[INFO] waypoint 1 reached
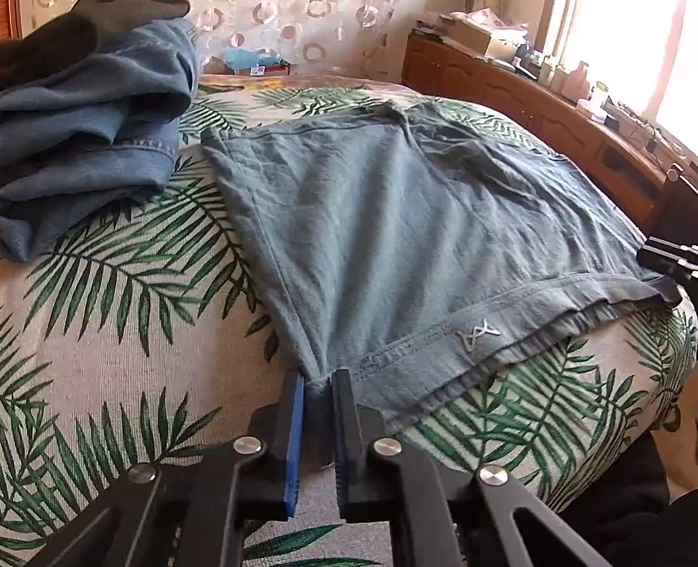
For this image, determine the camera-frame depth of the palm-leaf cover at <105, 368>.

11.5 cm

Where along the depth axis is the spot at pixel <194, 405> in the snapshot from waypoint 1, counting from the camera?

11.5 cm

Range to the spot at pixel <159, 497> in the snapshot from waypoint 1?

5.6 cm

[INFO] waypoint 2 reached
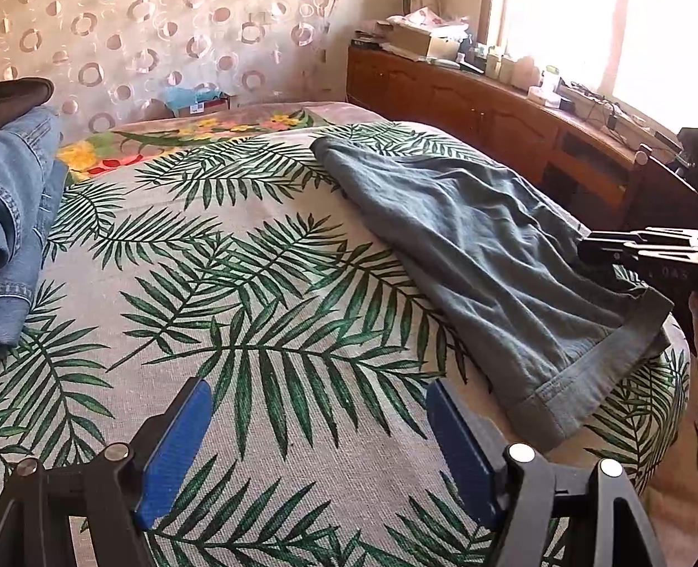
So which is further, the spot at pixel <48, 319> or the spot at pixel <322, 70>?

the spot at pixel <322, 70>

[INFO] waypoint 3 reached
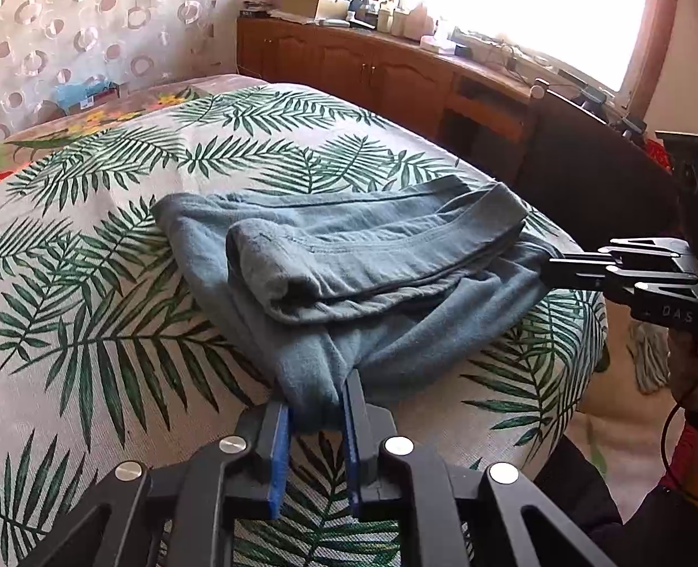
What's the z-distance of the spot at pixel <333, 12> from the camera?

135.0 cm

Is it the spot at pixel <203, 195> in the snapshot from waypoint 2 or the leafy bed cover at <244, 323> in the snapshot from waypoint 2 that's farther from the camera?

the spot at pixel <203, 195> in the snapshot from waypoint 2

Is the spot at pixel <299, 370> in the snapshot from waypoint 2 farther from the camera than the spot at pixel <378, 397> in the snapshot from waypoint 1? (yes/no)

yes

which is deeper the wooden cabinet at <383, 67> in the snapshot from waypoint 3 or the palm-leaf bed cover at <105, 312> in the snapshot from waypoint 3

the wooden cabinet

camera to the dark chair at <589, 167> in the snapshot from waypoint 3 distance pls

57.8 cm

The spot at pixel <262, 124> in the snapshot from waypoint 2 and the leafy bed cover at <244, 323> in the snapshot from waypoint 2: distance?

114.6 cm

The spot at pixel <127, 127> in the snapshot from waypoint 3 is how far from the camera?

30.0 cm

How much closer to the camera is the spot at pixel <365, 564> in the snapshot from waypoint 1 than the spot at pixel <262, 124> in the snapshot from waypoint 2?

104.0 cm

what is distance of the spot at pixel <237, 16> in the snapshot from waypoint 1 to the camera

142.0 cm

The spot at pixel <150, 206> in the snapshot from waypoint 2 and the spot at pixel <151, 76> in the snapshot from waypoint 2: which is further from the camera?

the spot at pixel <151, 76> in the snapshot from waypoint 2

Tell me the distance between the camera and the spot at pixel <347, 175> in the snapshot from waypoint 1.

22.8 cm

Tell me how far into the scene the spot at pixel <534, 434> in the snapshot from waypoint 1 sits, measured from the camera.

13.0 cm

